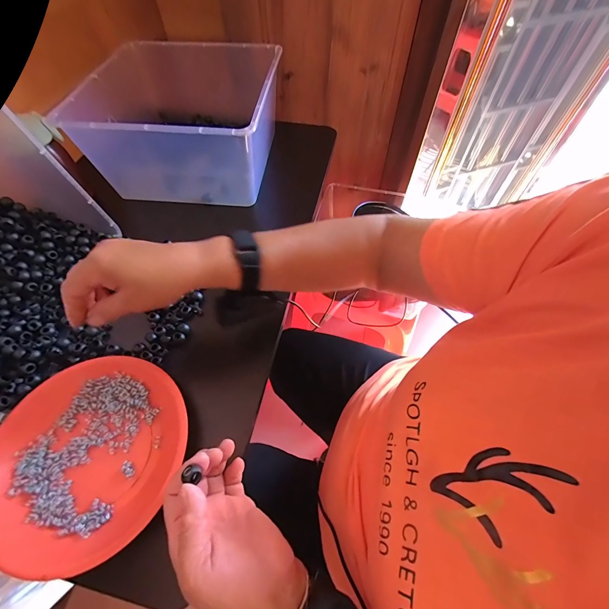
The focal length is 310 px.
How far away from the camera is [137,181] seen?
1.684ft

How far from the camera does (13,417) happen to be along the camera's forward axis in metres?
0.332

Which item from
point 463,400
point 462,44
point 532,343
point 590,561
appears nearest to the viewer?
point 590,561

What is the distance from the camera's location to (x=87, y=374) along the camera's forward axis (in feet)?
1.161

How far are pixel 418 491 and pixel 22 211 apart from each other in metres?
0.581

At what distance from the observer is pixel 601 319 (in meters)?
0.162

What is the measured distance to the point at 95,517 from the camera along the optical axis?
294mm

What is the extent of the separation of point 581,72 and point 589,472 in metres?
0.893

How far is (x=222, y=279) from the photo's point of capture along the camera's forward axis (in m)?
0.304

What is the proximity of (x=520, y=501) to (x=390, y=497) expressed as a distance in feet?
0.300

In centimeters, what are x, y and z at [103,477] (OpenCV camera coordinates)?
(-20.6, 17.8, 31.5)

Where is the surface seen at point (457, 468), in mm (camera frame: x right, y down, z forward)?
(100, 107, 201)

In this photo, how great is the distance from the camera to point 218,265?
29.5 centimetres

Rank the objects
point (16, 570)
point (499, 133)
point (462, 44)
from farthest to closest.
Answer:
point (462, 44), point (499, 133), point (16, 570)

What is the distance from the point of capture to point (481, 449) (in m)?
0.197

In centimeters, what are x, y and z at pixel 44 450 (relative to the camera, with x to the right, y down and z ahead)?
(-27.5, 15.5, 32.5)

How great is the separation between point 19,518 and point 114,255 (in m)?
0.266

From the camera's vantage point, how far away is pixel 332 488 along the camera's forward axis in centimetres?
37.0

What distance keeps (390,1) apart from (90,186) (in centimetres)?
62.9

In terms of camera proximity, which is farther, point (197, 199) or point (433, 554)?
point (197, 199)

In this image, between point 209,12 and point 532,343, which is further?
point 209,12

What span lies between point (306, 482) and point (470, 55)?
2256mm
